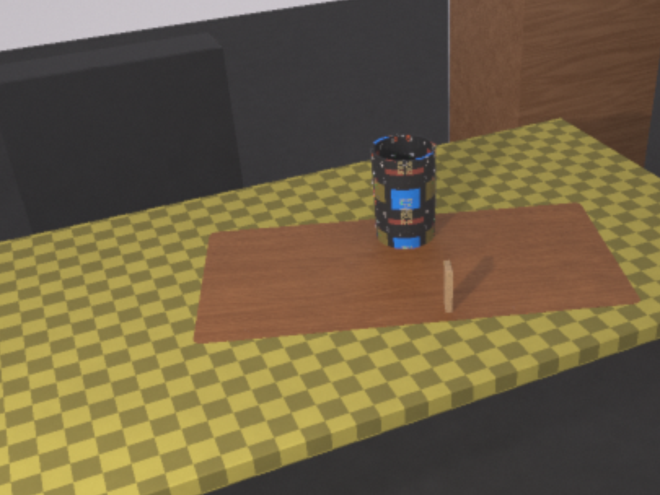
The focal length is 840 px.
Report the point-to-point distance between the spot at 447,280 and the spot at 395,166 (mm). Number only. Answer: 205
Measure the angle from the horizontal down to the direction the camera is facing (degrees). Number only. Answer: 31
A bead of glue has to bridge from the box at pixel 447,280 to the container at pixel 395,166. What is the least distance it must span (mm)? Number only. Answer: 149
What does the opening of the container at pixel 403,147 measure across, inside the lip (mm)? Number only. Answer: 90
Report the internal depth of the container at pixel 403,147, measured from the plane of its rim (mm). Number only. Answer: 144
